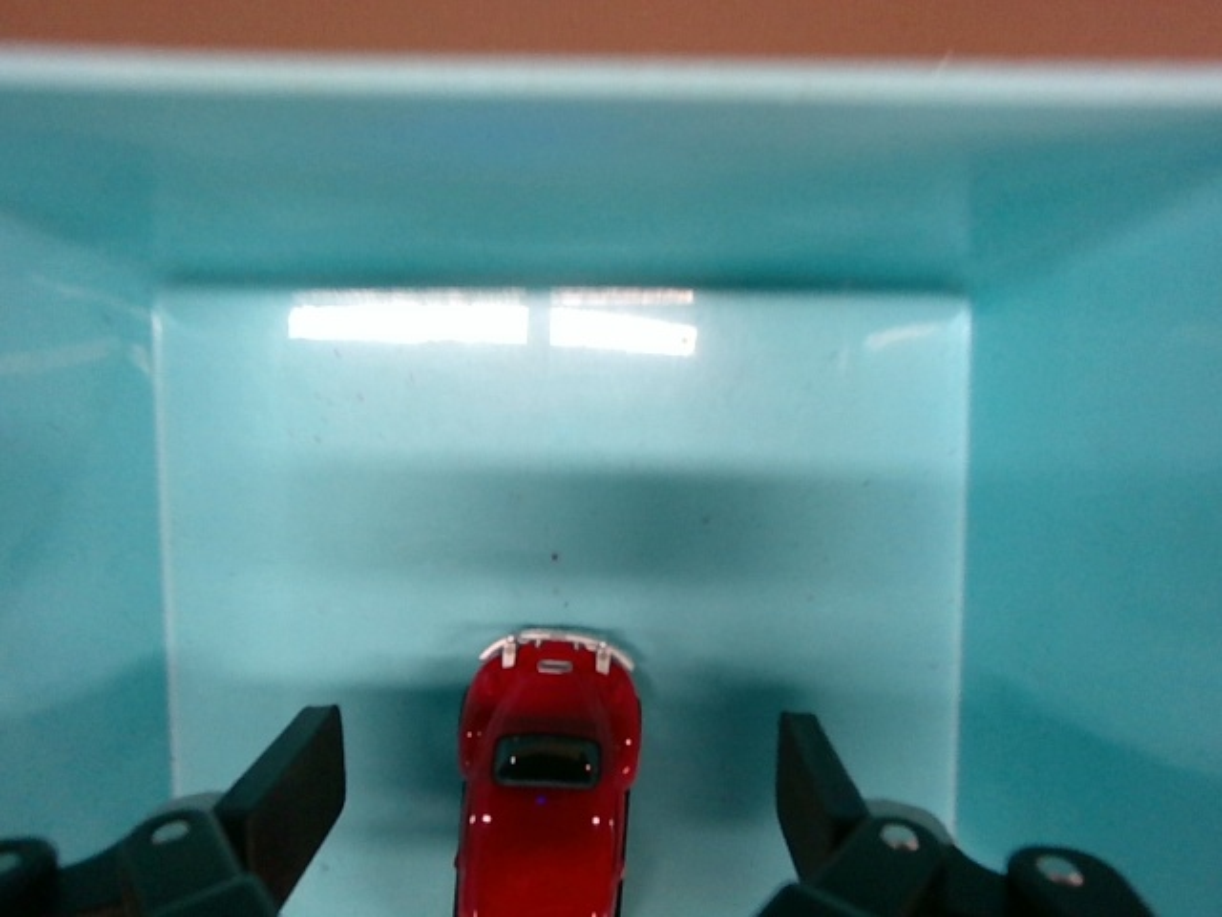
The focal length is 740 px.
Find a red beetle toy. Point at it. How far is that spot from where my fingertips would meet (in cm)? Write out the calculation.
Where the fingertips would meet: pixel (566, 730), depth: about 16.4 cm
Red beetle toy: pixel (548, 763), depth: about 16.4 cm
Ahead = object depth - fingertip depth = 16.4 - 16.4 = 0.0 cm
Right of the fingertips: about -0.4 cm
Down from the fingertips: about 0.7 cm
Total distance = sqrt(ahead^2 + right^2 + down^2) = sqrt(0.0^2 + (-0.4)^2 + 0.7^2) = 0.8 cm
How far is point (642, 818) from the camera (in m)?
0.203
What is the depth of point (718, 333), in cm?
19.5
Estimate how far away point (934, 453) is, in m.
0.199
